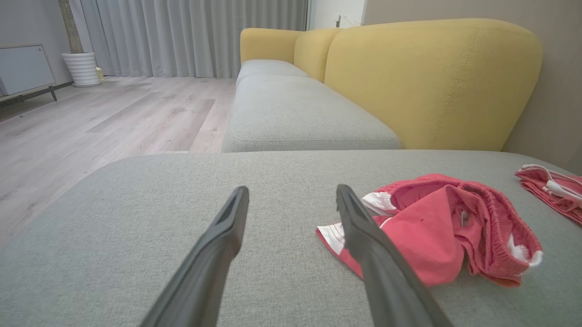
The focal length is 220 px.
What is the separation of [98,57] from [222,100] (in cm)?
240.6

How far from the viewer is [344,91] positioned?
4.005 ft

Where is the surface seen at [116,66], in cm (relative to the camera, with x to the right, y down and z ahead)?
(-257.8, -158.2, 316.2)

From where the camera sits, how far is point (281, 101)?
837mm

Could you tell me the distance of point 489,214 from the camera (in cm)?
21.0

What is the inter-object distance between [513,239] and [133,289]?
0.364m

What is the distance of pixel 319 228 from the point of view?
0.821 ft

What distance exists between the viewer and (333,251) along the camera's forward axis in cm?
23.6

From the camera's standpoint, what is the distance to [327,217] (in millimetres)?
287

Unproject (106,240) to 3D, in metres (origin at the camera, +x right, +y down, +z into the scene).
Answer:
(-0.210, 0.077, 0.246)

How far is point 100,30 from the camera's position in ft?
9.529

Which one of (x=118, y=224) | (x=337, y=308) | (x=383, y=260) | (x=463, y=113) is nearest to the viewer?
(x=383, y=260)

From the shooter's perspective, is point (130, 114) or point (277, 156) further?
point (130, 114)

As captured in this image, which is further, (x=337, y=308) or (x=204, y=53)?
(x=204, y=53)

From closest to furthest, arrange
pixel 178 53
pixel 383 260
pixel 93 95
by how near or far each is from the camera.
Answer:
pixel 383 260, pixel 93 95, pixel 178 53

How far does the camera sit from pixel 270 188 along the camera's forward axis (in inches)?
13.23

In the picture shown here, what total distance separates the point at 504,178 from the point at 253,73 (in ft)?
5.068

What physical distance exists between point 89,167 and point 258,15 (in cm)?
312.6

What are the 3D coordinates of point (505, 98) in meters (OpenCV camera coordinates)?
(0.603, -0.211, 0.595)

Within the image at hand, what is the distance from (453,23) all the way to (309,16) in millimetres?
2949

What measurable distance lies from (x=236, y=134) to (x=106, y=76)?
12.531ft

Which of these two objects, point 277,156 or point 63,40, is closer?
point 277,156

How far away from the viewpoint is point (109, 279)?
206mm
